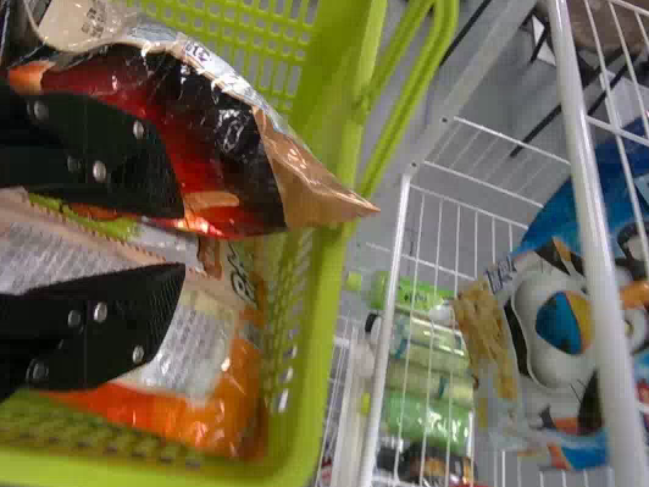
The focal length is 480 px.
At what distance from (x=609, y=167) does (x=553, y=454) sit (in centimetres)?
25.1

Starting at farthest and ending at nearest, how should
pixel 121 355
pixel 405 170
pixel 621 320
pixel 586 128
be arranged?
pixel 405 170 > pixel 586 128 > pixel 621 320 > pixel 121 355

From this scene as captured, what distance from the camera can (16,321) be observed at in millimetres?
111

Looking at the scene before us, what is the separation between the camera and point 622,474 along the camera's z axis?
0.511ft

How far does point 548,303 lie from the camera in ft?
1.31

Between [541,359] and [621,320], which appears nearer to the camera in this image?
[621,320]

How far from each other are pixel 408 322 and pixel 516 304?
11.64 inches

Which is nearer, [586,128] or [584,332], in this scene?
[586,128]

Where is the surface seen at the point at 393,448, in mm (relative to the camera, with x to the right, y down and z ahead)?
(94, 279, 650)

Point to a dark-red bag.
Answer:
[182, 120]

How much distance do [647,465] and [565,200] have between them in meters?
0.33

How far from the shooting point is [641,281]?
1.139ft

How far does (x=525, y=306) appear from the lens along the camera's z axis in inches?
16.33

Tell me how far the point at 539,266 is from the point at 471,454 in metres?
0.37

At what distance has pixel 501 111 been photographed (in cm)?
185.9

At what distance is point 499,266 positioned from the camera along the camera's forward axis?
1.535ft

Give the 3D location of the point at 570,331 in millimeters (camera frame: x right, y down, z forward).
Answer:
(197, 71, 376)

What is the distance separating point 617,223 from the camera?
0.37m
